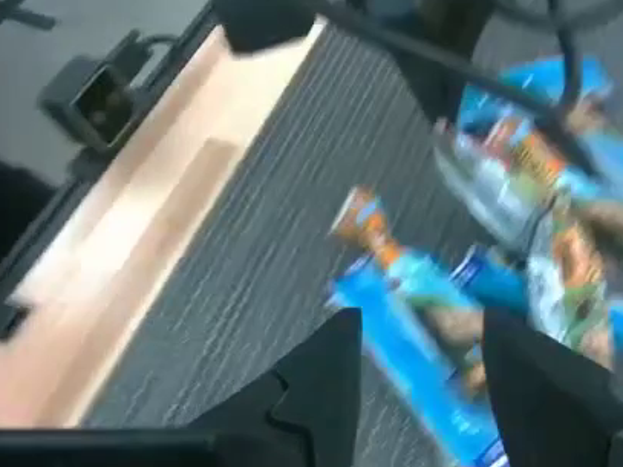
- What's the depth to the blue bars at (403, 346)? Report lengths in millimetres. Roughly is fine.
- Looks like 255 millimetres.
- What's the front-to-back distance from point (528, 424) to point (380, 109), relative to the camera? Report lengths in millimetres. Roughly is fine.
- About 276 millimetres.
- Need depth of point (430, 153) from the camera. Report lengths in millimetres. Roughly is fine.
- Estimated at 330 millimetres.
